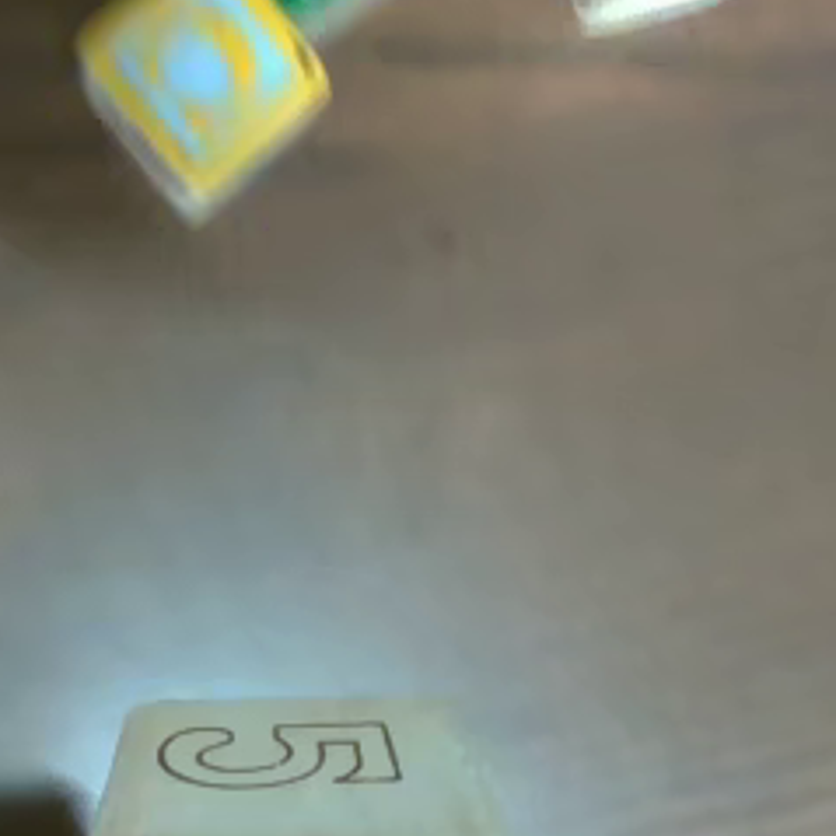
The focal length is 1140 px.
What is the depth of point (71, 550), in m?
0.219
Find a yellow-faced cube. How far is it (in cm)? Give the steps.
Position in the image: (204, 71)
Edge pixels: (123, 138), (281, 10)
Size in pixels = √((281 - 123)² + (138 - 10)²) = 203 px
True size ≈ 3.2 cm
Distance from the camera = focal length · true size / size in pixels = 1140 · 3.2 / 203 = 18.0 cm
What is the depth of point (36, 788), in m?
0.224
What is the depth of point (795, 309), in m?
0.235
